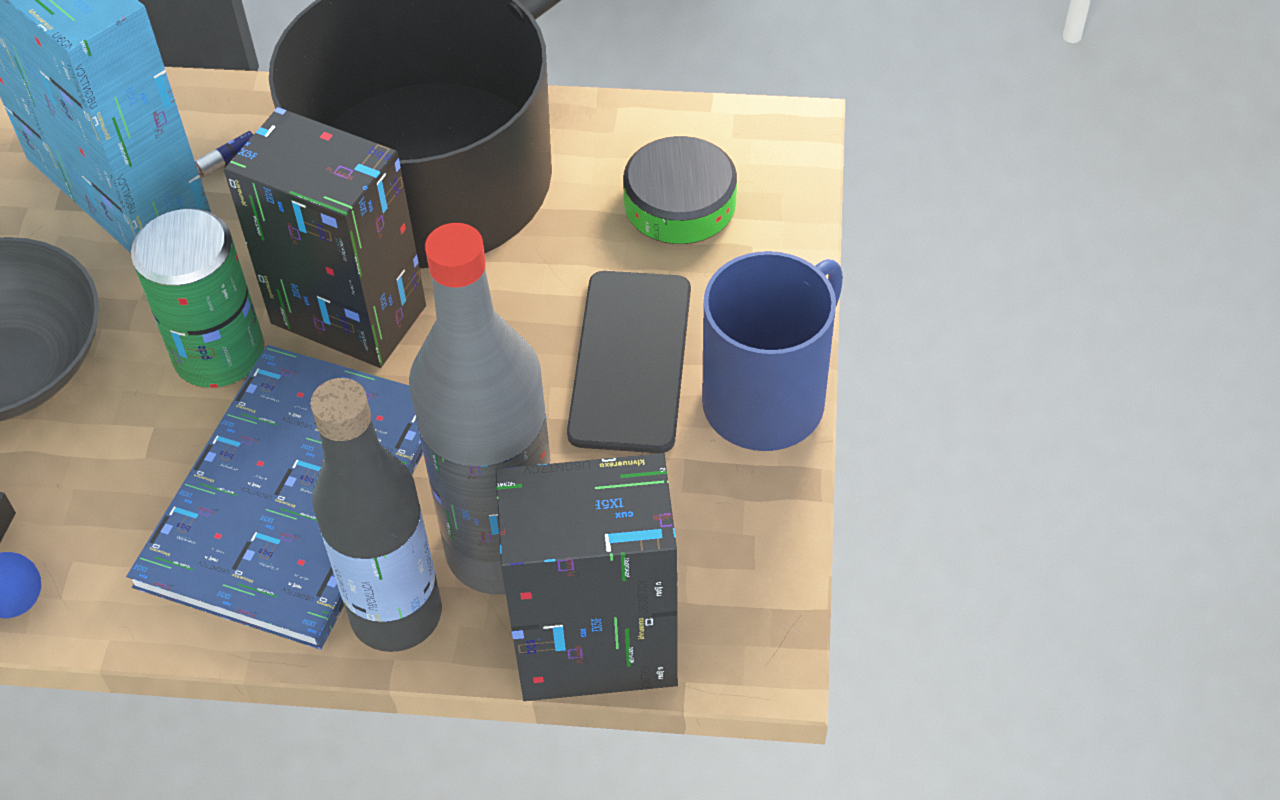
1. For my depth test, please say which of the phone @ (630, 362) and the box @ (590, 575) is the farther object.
Looking at the phone @ (630, 362) and the box @ (590, 575), the one further back is the phone.
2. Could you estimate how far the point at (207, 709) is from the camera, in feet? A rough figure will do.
The point at (207, 709) is at a depth of 7 ft.
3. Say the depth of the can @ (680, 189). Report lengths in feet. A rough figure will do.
The estimated depth of the can @ (680, 189) from the camera is 4 ft.
